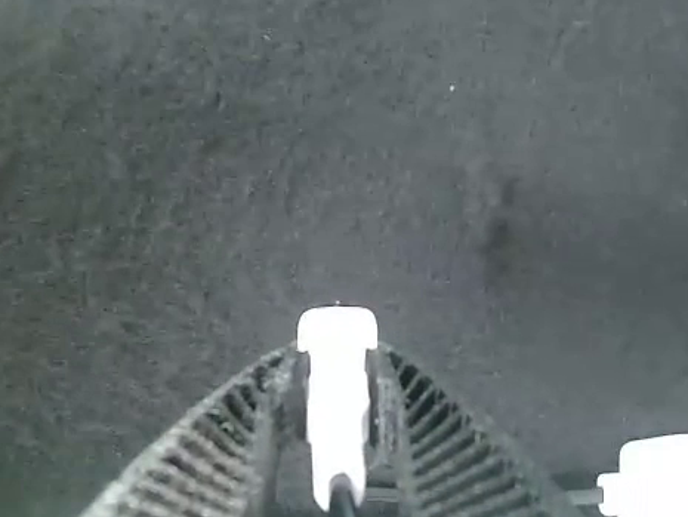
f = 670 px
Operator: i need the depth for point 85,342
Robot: 7.5 in.
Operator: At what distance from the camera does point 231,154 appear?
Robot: 7.3 in.
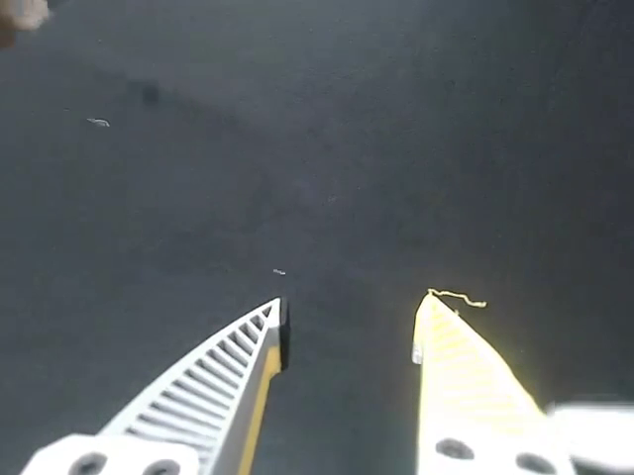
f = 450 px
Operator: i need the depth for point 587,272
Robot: 8.1 in.
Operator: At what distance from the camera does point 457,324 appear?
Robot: 4.4 in.
